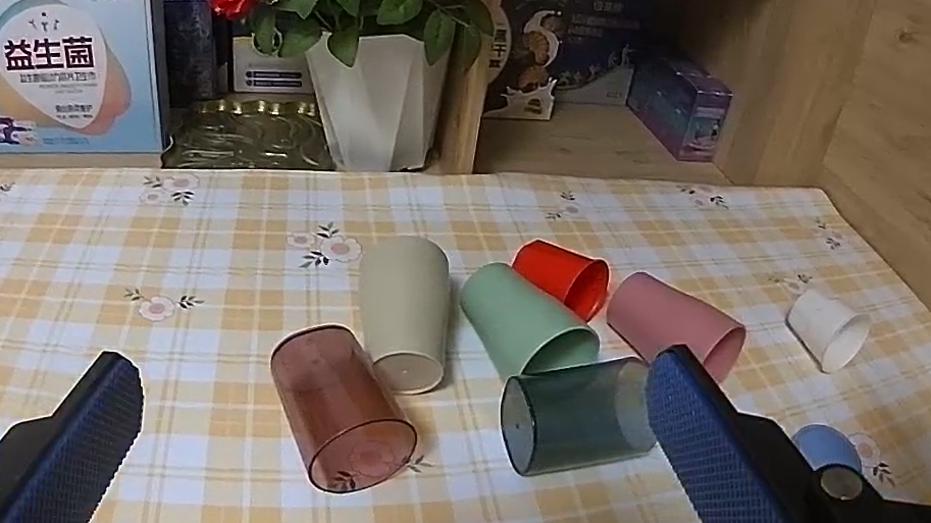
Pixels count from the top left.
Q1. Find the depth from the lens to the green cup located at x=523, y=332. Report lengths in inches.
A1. I'd estimate 16.5 in.

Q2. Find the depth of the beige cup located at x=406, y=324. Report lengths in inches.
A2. I'd estimate 16.8 in.

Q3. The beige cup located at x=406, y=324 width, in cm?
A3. About 6.9 cm across.

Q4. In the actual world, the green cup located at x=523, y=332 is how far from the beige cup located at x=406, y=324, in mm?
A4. That's roughly 82 mm.

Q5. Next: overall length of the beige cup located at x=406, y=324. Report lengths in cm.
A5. Approximately 12.1 cm.

